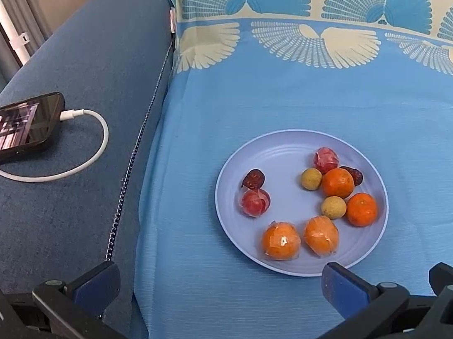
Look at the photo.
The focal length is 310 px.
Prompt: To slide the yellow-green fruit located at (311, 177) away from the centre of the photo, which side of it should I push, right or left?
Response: Left.

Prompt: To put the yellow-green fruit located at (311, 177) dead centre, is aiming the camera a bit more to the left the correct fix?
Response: No.

